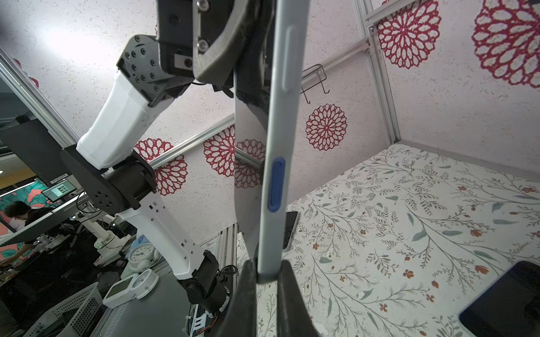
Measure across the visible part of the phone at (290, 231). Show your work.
Physical size: about 13.1 cm
Edge pixels: (288, 250), (293, 211)
Size in pixels = sqrt((293 - 288)^2 + (250 - 211)^2) = 39 px
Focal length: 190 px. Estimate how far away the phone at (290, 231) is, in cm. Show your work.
Depth = focal length * physical size / size in pixels = 190 * 13.1 / 39 = 63.8 cm
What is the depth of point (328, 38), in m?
0.646
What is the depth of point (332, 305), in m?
0.380
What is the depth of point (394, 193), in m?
0.535
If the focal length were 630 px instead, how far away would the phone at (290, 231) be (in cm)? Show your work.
Depth = focal length * physical size / size in pixels = 630 * 13.1 / 39 = 211.6 cm
